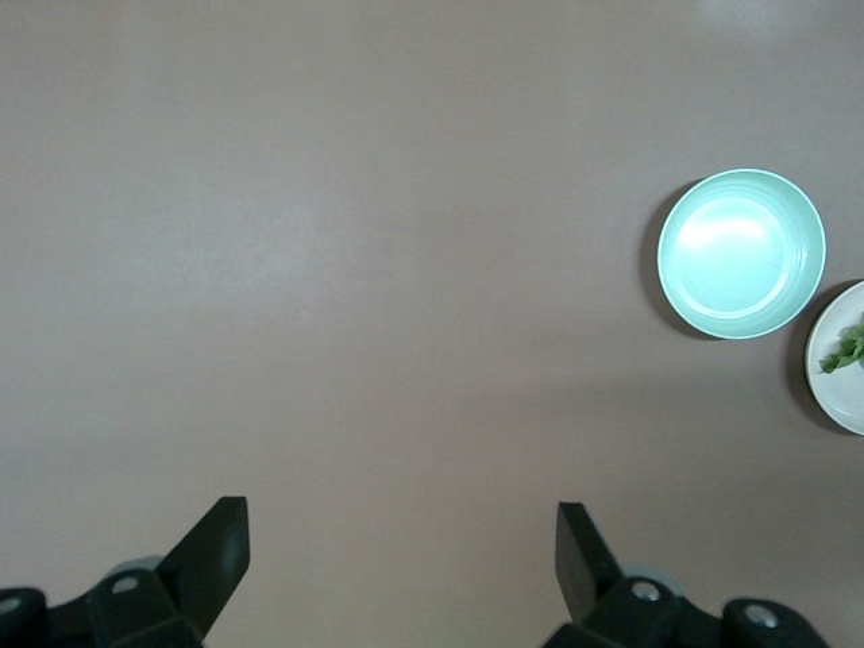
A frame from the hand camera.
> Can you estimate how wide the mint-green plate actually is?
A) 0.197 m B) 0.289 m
A) 0.197 m
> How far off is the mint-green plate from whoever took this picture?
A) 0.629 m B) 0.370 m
A) 0.629 m
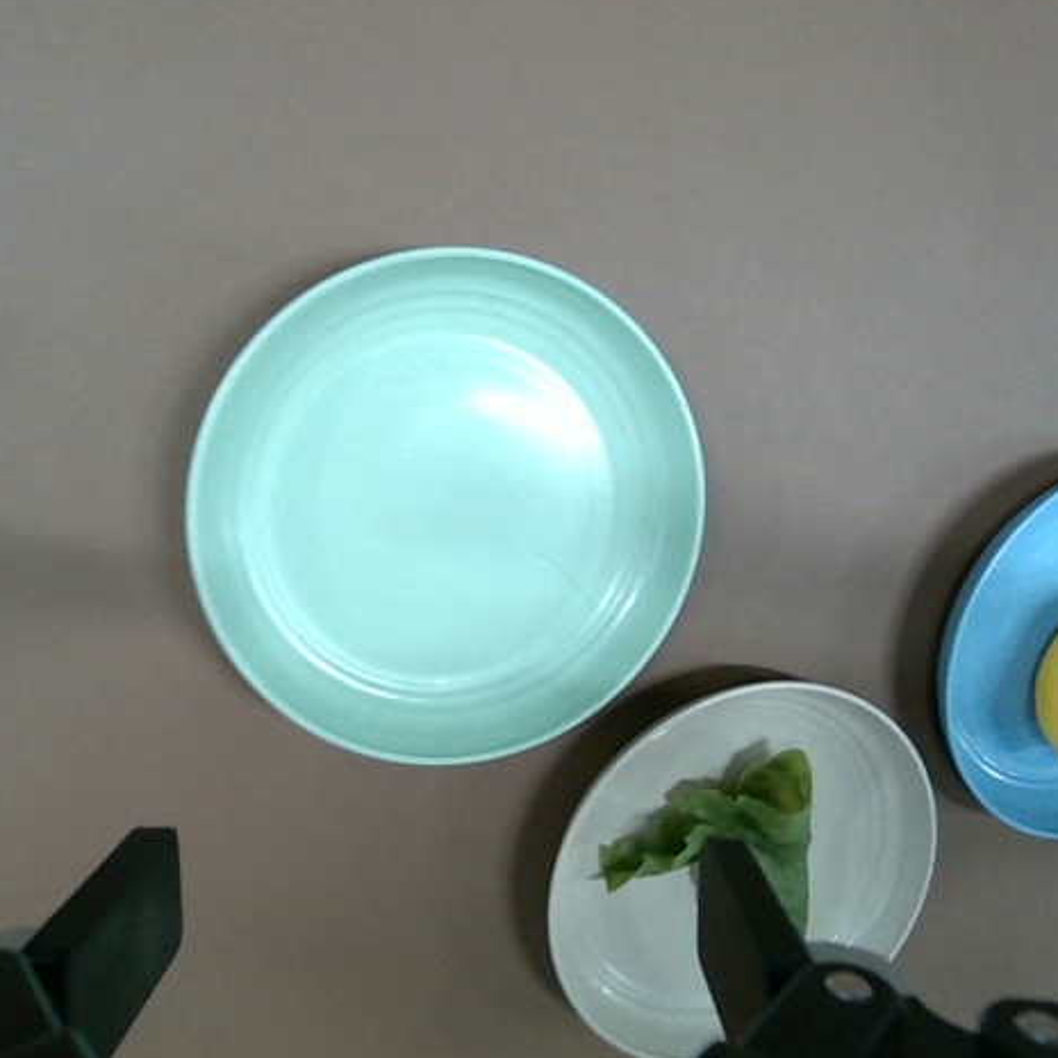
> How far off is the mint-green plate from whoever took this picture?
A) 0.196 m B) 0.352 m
B) 0.352 m
